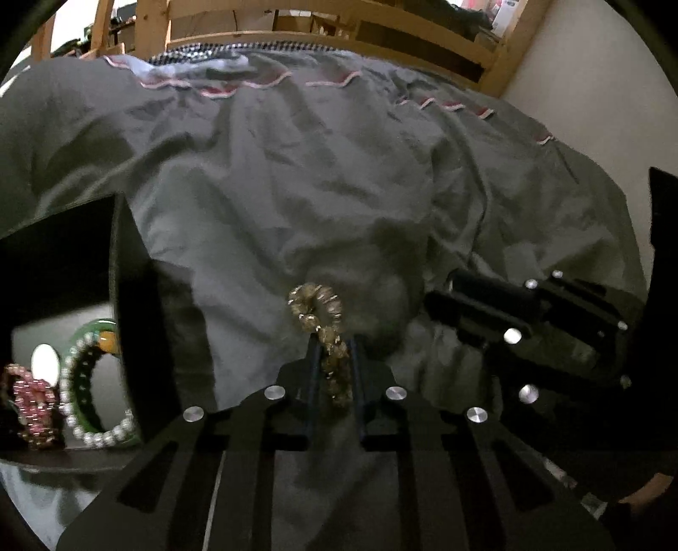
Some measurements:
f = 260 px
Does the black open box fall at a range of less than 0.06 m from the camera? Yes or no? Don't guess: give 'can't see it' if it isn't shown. No
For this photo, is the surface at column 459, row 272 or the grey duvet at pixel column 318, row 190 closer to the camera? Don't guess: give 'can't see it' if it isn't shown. The surface at column 459, row 272
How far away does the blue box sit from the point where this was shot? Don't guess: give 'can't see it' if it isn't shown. can't see it
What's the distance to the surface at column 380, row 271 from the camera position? 0.151 m
